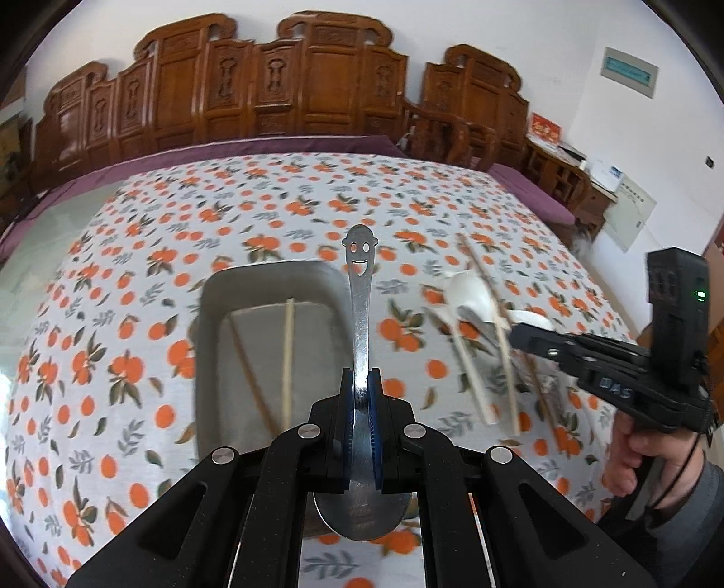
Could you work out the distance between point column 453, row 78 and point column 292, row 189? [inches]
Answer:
approximately 49.4 inches
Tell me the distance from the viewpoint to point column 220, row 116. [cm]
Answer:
approximately 88.6 centimetres
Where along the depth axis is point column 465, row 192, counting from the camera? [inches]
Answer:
approximately 22.2 inches
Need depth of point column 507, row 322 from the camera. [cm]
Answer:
approximately 30.0 centimetres
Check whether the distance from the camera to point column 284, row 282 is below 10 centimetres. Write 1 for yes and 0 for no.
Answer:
0
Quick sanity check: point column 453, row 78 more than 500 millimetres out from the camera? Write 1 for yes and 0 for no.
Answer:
1
